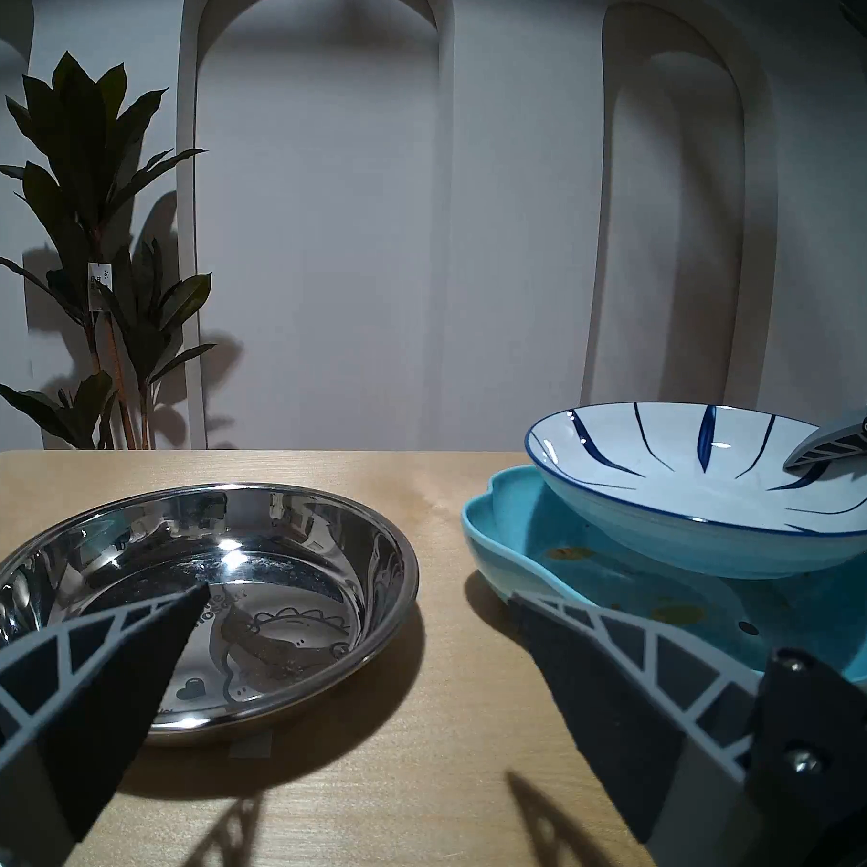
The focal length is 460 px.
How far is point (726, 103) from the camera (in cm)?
144.9
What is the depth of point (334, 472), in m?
0.452
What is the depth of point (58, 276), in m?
1.151
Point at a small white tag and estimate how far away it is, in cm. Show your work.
Location: (97, 271)
Edge pixels: (100, 263), (100, 312)
Size in pixels = 312 - 263 = 49 px
Real size ≈ 12.9 cm
Distance = focal length · real size / size in pixels = 460 · 12.9 / 49 = 121.1 cm
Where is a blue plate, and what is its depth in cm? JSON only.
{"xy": [598, 567], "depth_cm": 25.6}
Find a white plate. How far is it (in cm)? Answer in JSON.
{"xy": [687, 485], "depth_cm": 29.2}
